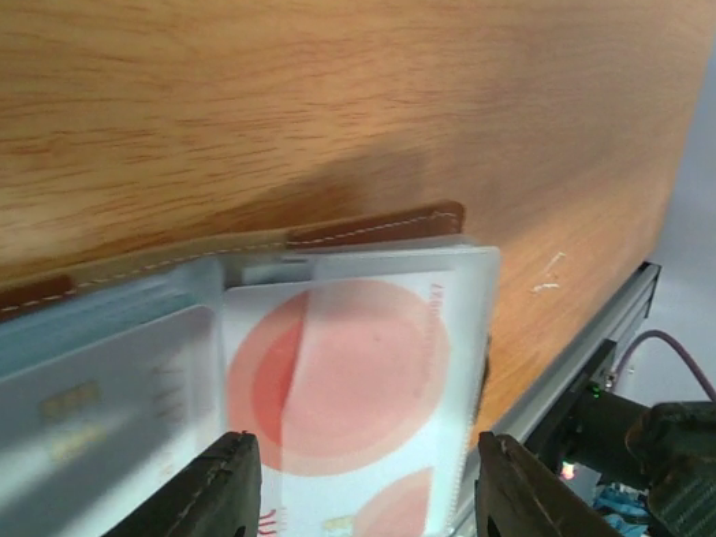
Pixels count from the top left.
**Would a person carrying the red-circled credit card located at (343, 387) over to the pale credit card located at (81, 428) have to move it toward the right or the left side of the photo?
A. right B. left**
B.

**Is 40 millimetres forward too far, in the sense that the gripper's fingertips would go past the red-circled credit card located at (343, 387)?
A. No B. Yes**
B.

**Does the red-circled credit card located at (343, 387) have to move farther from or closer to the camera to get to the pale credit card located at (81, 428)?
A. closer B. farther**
A.

